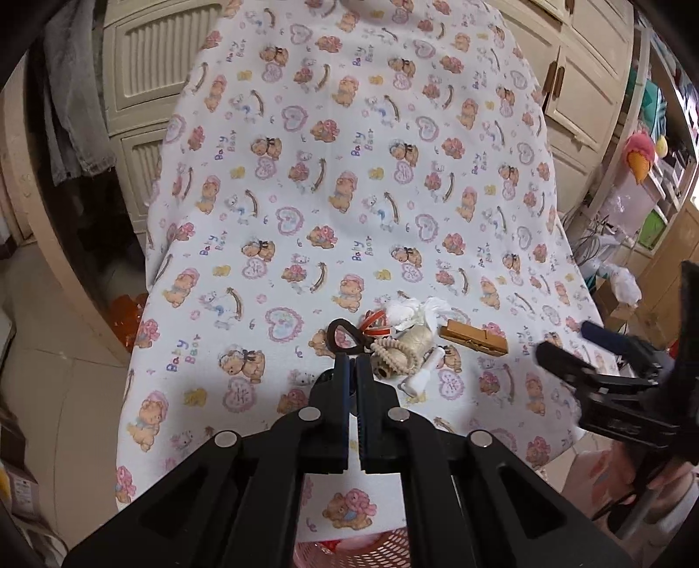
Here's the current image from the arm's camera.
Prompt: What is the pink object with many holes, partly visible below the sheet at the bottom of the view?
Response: A pink plastic basket

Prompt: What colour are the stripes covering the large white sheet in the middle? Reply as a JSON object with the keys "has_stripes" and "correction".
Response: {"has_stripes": false, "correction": "The sheet has no stripes; it is printed with teddy bears, hearts and the words Baby Bear."}

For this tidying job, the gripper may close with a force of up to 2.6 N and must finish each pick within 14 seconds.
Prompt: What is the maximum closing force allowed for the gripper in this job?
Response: The gripper may close with a force of up to 2.6 N.

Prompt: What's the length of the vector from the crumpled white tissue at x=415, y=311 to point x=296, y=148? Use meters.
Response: 0.227

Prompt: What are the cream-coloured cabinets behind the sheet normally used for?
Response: They are normally used for storing household items.

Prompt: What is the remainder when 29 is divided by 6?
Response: Five

